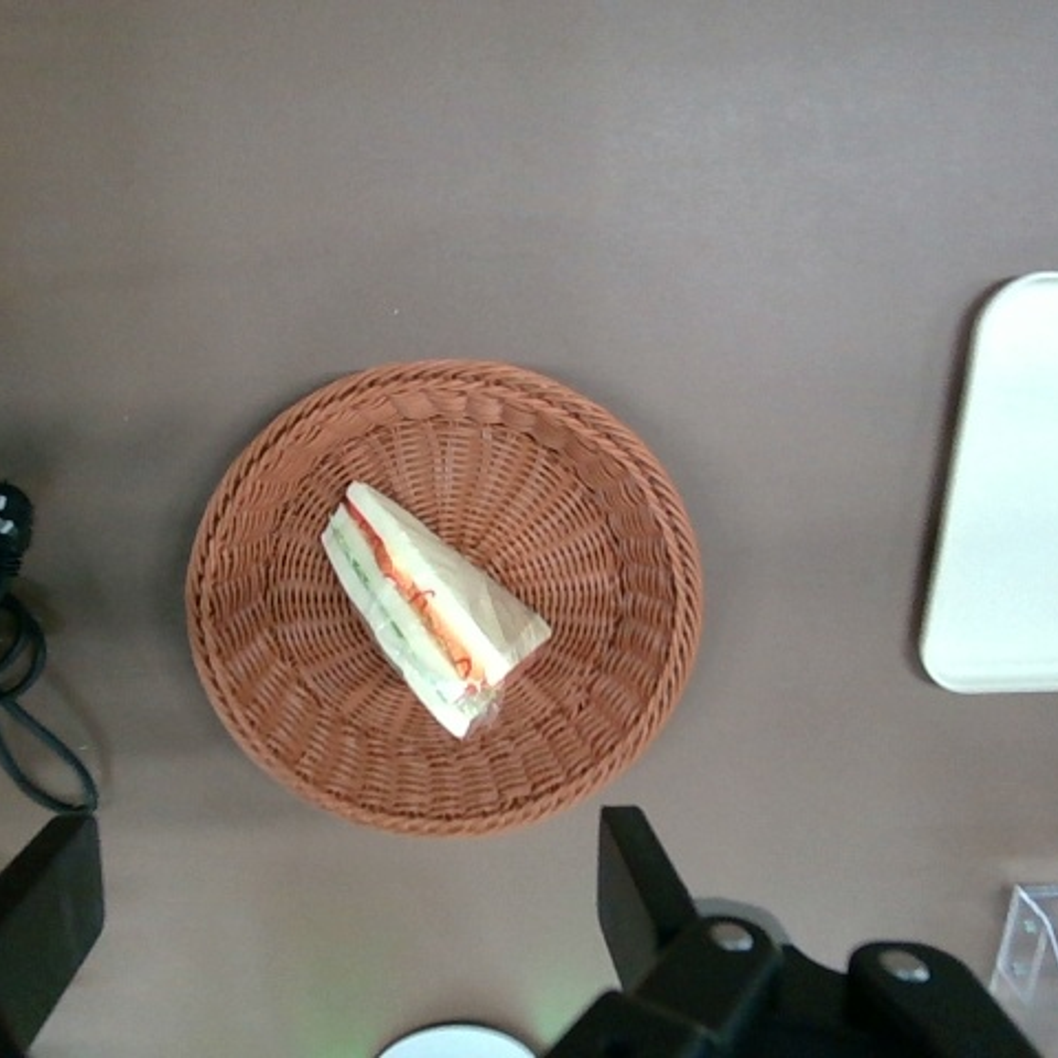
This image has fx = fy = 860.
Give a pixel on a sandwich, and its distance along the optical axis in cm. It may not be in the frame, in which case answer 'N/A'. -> (428, 607), 44.2 cm
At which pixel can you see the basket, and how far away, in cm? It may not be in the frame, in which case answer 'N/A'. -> (261, 664), 52.3 cm
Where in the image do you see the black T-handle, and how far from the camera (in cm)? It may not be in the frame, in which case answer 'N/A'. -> N/A
